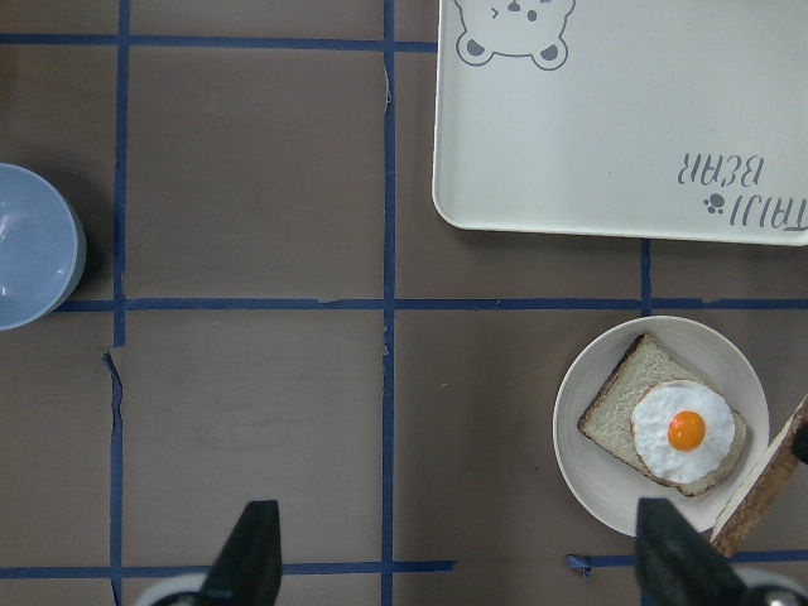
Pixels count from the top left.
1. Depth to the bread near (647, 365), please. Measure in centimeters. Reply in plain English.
I'd estimate 52.4 centimeters.
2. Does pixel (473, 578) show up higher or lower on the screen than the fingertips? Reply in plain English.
Pixel (473, 578) is lower in the shot.
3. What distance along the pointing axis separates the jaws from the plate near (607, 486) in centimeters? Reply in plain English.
35.8 centimeters forward.
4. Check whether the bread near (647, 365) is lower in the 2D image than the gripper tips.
No.
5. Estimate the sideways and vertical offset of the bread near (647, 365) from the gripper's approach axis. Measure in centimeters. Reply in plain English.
Shift 19.9 centimeters right and 3.7 centimeters down.
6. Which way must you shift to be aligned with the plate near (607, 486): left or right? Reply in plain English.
The plate near (607, 486)? right.
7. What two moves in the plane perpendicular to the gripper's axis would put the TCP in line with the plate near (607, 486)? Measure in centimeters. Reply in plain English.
Move 16.7 centimeters right and 14.8 centimeters down.
